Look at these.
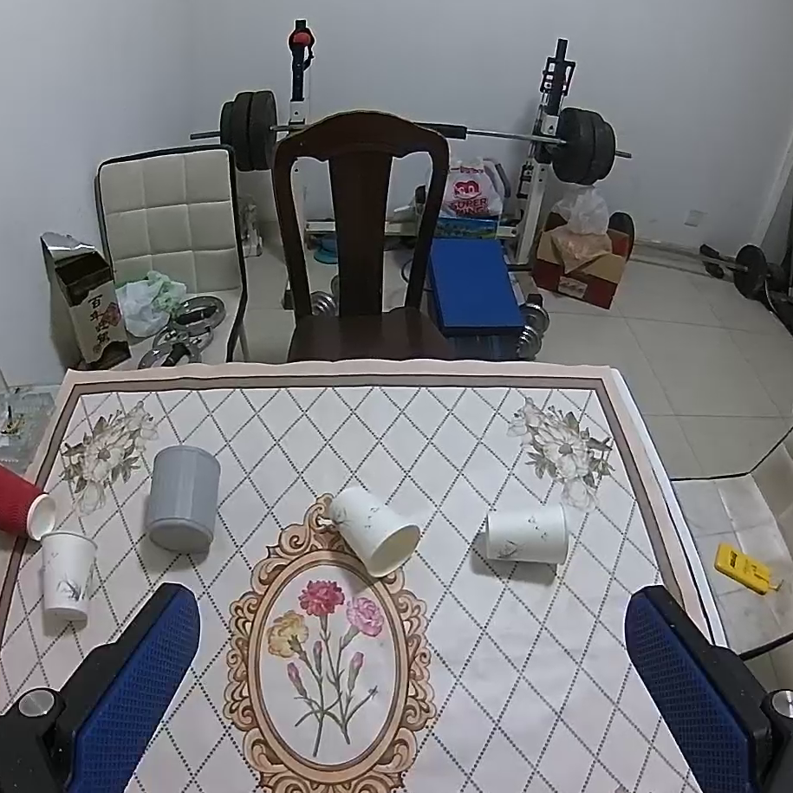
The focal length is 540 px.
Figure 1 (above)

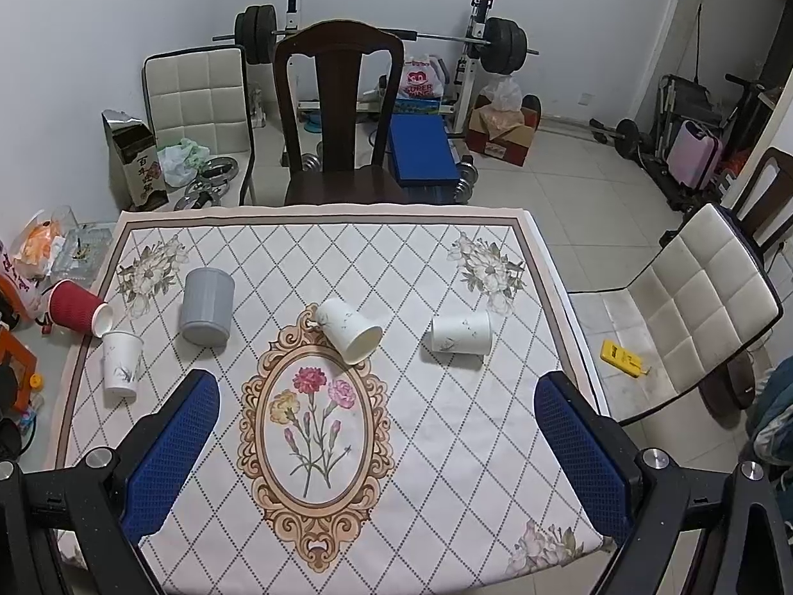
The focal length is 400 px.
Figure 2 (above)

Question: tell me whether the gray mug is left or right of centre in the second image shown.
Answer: Left.

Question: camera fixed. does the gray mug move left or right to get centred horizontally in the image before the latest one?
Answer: Right.

